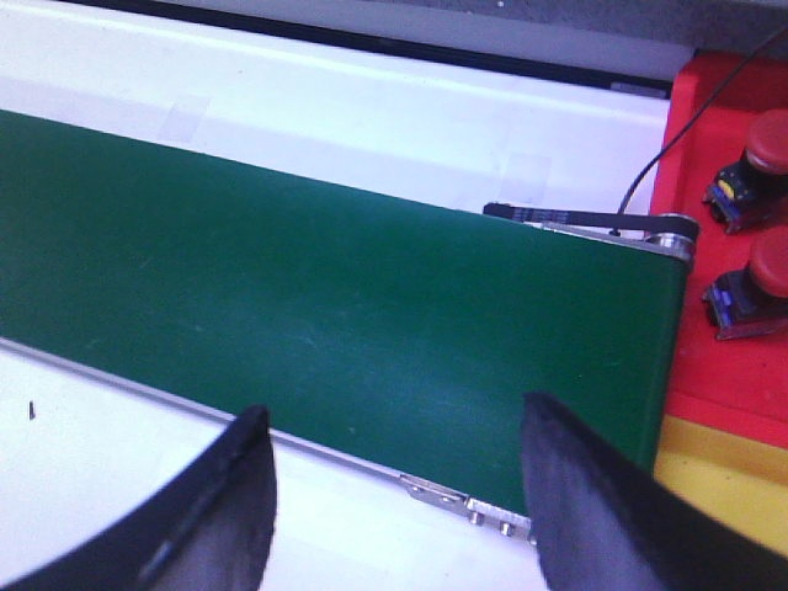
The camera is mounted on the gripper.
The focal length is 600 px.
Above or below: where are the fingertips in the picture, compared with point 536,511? The fingertips appear above point 536,511 in the picture.
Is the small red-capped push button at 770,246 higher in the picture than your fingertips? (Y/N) Y.
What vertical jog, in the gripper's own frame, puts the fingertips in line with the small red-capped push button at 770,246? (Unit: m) Move the gripper 0.021 m down.
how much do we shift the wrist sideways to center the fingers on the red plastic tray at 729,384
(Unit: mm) Best guess: 193 mm right.
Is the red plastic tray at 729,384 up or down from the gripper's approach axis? Move down.
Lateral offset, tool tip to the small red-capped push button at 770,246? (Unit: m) About 0.188 m right.
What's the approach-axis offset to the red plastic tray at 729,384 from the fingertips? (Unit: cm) Roughly 21.5 cm ahead of the tips.
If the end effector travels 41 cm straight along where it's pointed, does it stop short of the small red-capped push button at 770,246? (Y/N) N.
